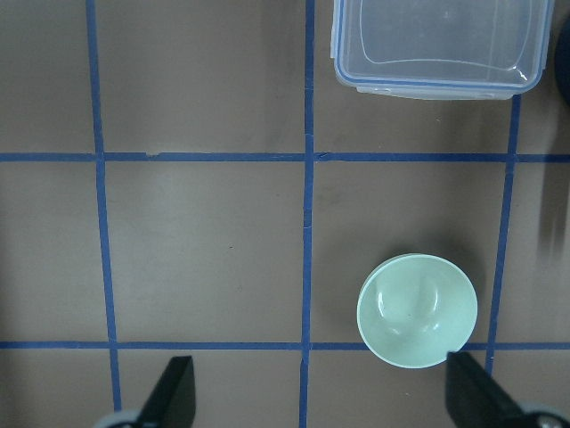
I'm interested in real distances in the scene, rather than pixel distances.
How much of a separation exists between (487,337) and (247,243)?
32.7cm

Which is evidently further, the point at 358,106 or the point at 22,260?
the point at 22,260

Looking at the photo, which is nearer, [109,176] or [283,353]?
[109,176]

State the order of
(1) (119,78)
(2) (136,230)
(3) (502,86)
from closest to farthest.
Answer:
(3) (502,86)
(1) (119,78)
(2) (136,230)

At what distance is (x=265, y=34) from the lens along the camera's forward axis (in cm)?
45.5

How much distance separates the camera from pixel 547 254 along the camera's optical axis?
504 millimetres

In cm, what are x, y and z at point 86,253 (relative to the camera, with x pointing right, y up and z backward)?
(-24.1, -4.6, -49.9)

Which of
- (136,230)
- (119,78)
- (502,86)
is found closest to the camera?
(502,86)

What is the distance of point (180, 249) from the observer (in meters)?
0.498

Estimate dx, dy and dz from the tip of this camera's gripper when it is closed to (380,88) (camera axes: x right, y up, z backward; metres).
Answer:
(0.079, 0.180, -0.240)

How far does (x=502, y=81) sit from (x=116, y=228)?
0.446 metres

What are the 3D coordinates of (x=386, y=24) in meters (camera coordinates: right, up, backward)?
(0.093, 0.177, -0.383)

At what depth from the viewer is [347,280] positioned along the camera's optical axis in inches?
20.02

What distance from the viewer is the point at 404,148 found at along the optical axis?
1.571 ft

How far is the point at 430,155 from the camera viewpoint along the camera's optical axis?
0.481m

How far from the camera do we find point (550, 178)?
1.596ft

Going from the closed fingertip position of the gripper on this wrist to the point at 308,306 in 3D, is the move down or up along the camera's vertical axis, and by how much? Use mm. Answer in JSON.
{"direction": "down", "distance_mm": 55}

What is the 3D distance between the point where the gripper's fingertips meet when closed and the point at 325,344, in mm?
380

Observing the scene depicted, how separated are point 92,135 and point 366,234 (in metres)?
0.340

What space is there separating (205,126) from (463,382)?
0.404 m

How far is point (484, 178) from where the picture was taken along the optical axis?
486mm

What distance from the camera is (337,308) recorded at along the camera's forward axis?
51.5cm

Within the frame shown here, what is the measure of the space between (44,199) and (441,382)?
0.542 meters

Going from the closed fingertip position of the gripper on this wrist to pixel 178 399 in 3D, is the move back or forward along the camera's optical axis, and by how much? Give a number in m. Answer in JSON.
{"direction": "back", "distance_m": 0.036}

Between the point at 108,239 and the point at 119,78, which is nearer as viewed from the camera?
the point at 119,78

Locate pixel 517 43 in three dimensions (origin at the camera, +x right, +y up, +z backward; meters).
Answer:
(0.219, 0.163, -0.389)

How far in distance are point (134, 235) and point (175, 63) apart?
8.05 inches
